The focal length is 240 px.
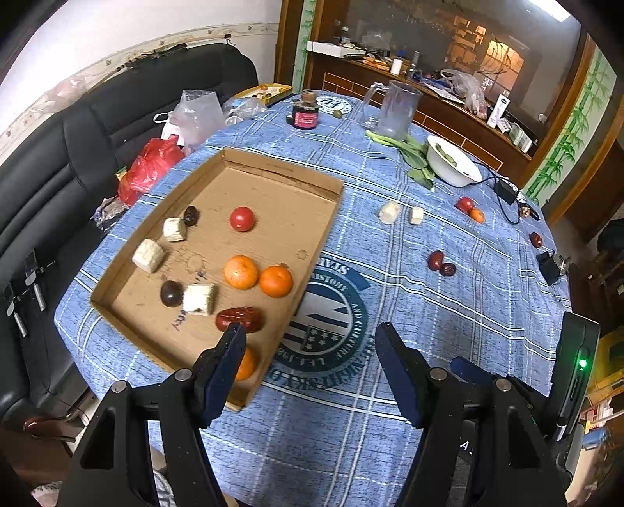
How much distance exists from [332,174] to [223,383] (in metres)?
0.341

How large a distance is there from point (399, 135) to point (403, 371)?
544 mm

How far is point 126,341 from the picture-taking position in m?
0.189

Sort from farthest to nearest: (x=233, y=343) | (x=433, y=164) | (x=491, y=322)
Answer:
(x=433, y=164) > (x=491, y=322) > (x=233, y=343)

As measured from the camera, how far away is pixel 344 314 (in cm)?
25.6

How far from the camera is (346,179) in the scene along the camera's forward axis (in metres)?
0.360

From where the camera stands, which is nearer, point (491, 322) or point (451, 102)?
point (491, 322)

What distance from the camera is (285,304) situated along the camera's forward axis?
0.249 m

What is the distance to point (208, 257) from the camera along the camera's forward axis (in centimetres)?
26.3

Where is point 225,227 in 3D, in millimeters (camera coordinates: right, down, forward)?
(-109, -45, 291)

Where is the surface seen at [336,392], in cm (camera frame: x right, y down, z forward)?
(2.5, 12.7, 20.9)

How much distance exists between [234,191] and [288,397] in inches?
11.05

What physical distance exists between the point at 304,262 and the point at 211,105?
0.750m

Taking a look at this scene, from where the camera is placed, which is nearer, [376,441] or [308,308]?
[376,441]

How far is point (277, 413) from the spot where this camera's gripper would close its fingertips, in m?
0.126

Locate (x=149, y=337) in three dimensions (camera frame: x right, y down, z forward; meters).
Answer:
(-0.169, 0.078, 0.201)

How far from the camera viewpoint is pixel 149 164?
54.9 centimetres

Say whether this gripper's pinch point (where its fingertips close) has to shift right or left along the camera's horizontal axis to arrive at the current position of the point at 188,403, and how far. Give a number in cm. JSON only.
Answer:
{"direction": "left", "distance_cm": 4.1}

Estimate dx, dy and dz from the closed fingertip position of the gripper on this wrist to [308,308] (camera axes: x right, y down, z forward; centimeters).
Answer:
(-0.3, 1.5, 12.4)

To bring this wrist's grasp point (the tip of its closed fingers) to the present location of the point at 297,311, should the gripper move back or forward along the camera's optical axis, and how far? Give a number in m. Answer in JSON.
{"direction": "forward", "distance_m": 0.121}

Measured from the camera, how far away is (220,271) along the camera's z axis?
25.6 centimetres

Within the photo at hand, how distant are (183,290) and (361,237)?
234 millimetres

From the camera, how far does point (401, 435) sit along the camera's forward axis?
18.5 cm

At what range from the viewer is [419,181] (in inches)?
15.43

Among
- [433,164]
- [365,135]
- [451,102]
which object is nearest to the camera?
[433,164]

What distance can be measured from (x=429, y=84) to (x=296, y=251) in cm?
108.2

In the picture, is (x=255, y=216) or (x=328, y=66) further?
(x=328, y=66)
